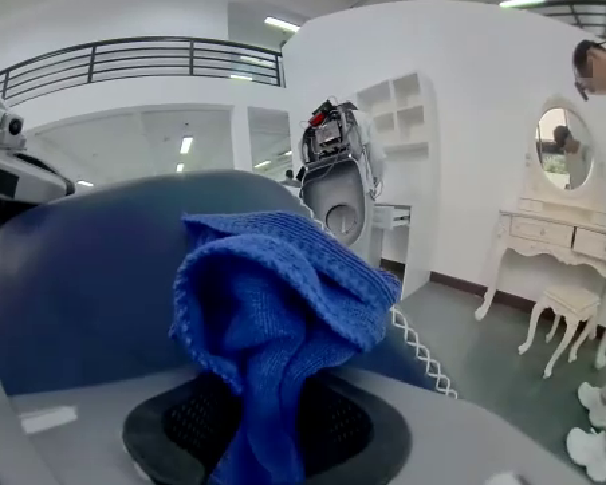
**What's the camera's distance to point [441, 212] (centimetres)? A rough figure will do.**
161 cm

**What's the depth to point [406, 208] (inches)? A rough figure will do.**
53 in

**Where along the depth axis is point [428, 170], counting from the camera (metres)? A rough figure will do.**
1.55 m

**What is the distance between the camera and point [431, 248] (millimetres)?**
1654 mm

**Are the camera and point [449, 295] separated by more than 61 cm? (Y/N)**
Y

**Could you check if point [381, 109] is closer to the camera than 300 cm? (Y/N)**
Y

